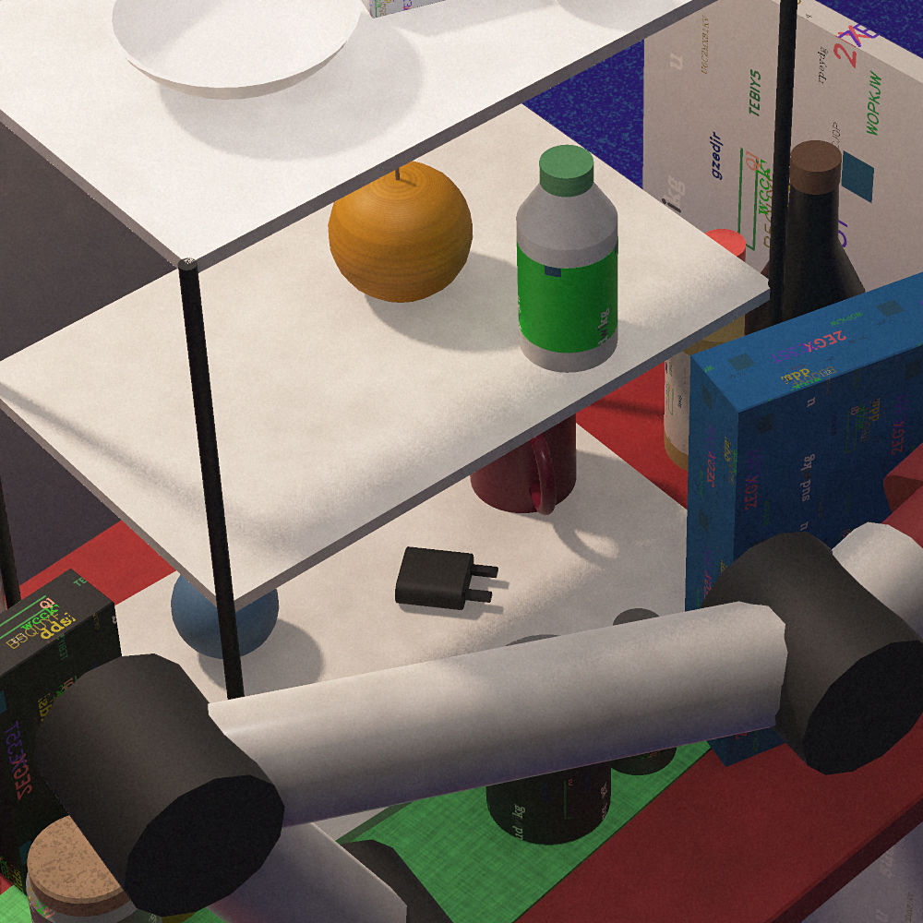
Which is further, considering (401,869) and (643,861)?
(643,861)

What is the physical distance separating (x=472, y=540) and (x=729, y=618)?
1.560ft

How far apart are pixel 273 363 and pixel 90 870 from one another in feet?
1.027

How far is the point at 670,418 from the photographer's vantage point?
2.195 metres

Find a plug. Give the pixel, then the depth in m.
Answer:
[440,579], 2.104 m

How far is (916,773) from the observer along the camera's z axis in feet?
6.606

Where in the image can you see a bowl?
(230, 41)

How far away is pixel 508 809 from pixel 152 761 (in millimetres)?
434

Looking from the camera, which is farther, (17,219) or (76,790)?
(17,219)

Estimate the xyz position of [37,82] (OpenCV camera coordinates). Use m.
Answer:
(-0.219, -0.196, 1.734)

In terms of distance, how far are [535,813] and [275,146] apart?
1.543ft

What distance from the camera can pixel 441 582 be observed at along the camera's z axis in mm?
2101

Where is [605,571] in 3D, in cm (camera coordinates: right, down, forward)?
(9.2, 7.0, 212.8)

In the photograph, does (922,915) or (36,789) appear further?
(922,915)

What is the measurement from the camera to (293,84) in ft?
5.568

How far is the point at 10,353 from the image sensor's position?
93.01 inches

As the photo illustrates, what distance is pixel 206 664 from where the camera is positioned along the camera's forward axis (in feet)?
6.825

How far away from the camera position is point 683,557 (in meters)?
2.135

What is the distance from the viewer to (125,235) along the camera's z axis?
7.831ft
